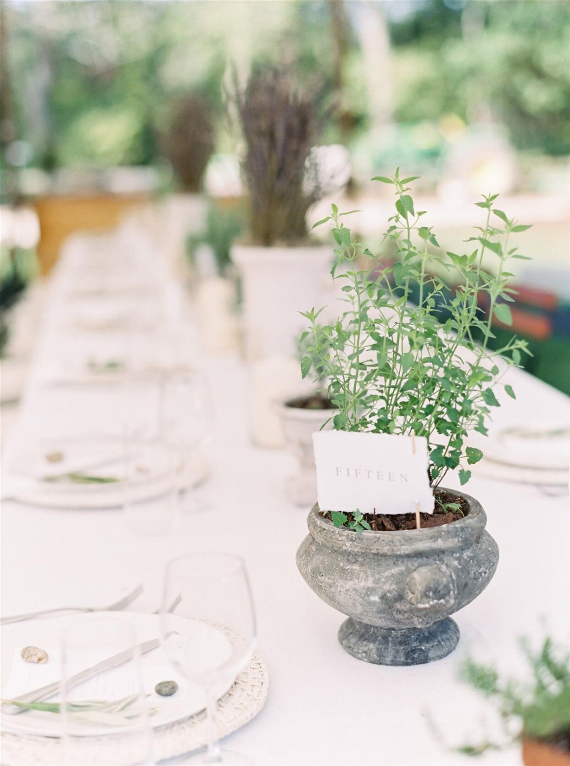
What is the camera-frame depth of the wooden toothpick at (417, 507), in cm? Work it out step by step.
Edge pixels: (413, 434), (418, 529)
True span across the view ~ 8.2 cm
Span in pixels = sqrt((418 - 413)**2 + (529 - 434)**2) = 95 px
Focal length ~ 900 px
Depth = focal length * true span / span in pixels = 900 * 8.2 / 95 = 77.7 cm
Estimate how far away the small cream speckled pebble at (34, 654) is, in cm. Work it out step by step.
Edge pixels: (20, 653), (48, 657)
True span across the view ~ 2.6 cm
Span in pixels = sqrt((48 - 20)**2 + (657 - 653)**2) = 28 px
Depth = focal length * true span / span in pixels = 900 * 2.6 / 28 = 83.6 cm
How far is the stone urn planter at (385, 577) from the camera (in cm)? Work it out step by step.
Edge pixels: (296, 564), (498, 564)
True span across the view ~ 17.6 cm
Span in pixels = 498 - 296 = 202 px
Depth = focal length * true span / span in pixels = 900 * 17.6 / 202 = 78.4 cm
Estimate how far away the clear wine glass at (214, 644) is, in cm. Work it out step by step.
Edge pixels: (209, 551), (207, 761)
True span across the view ~ 15.3 cm
Span in pixels = sqrt((209 - 207)**2 + (761 - 551)**2) = 210 px
Depth = focal length * true span / span in pixels = 900 * 15.3 / 210 = 65.6 cm
